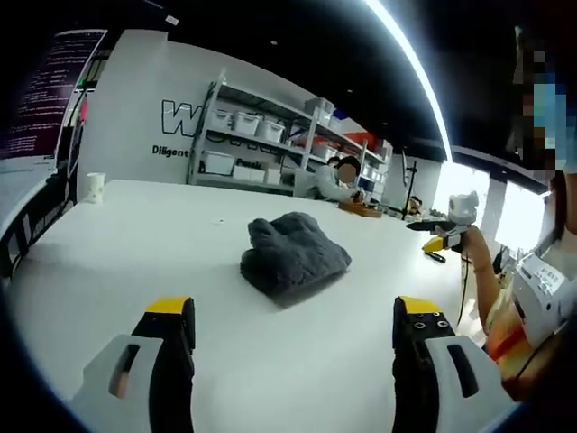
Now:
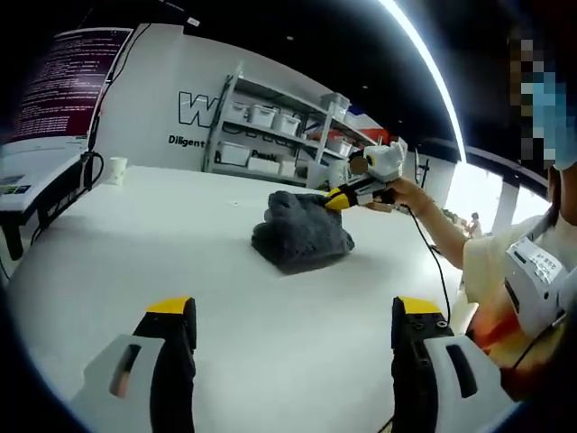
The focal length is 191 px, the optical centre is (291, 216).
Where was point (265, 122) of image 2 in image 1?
[249, 129]
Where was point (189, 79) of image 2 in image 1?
[172, 87]
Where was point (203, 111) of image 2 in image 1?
[186, 120]
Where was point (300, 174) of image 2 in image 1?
[286, 181]
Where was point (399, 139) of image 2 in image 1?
[384, 142]
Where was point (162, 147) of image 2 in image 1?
[146, 158]
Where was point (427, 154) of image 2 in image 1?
[414, 156]
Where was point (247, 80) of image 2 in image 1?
[230, 87]
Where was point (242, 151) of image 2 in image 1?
[227, 159]
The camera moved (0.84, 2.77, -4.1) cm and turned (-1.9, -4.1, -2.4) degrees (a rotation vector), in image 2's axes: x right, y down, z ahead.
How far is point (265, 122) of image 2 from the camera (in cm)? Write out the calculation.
Match in image 1: (249, 129)
Lens distortion: too large to triangulate
Estimated depth ≈ 213.2 cm
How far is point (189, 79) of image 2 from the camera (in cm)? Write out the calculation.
Match in image 1: (172, 87)
Lens distortion: too large to triangulate
Estimated depth ≈ 185.0 cm
